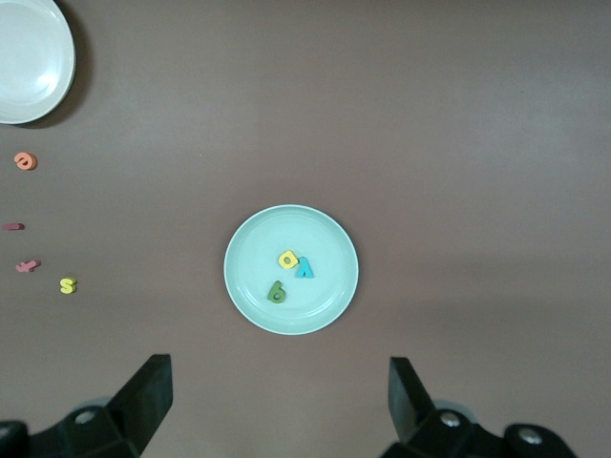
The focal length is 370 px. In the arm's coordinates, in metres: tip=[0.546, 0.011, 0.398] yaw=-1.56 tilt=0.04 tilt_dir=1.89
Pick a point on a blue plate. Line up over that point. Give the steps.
Blue plate: pixel (312, 302)
Spot straight below the gripper: (309, 236)
Offset right in the picture ≈ 0.005 m
Offset up in the picture ≈ -0.105 m
Picture right, in the arm's axes = (cos(yaw), sin(yaw)) = (cos(-1.56), sin(-1.56)) = (0.011, -1.000)
Picture up, in the arm's axes = (-sin(yaw), cos(yaw)) = (1.000, 0.011)
Move = offset right * picture right + offset up * picture up = 0.005 * (0.011, -1.000) + (-0.105) * (1.000, 0.011) = (-0.105, -0.006) m
Goal = tip + move = (0.546, 0.011) + (-0.105, -0.006) = (0.441, 0.005) m
Length of the move = sqrt((-0.105)^2 + (-0.006)^2) = 0.105 m
Lined up already (within 0.02 m)? 0.105 >= 0.02, so no
